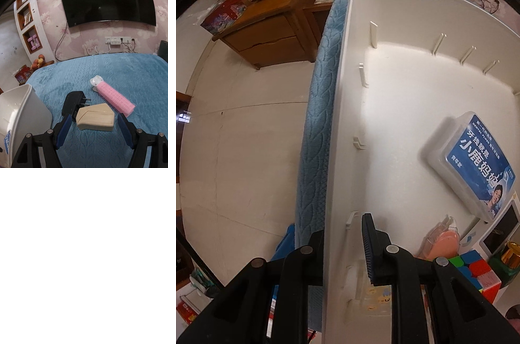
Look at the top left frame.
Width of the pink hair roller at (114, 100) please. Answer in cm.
2.6 centimeters.
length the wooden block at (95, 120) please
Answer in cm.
5.9 centimeters.
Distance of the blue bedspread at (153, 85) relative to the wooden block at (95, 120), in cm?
16.4 centimeters.
